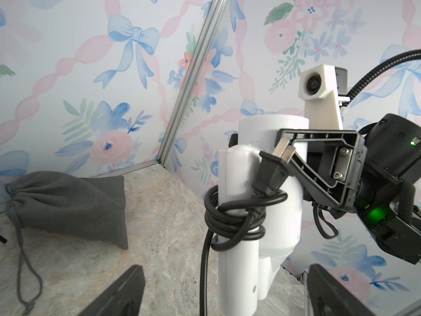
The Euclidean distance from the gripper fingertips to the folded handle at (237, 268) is 6 cm.
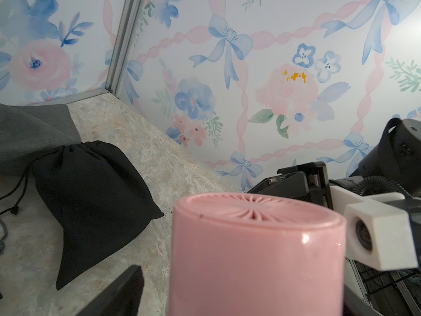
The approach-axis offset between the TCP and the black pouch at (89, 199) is 17 cm.
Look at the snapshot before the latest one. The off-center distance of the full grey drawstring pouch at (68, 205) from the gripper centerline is 32 cm left.
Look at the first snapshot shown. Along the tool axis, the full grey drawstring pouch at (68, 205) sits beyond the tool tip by 24 cm.
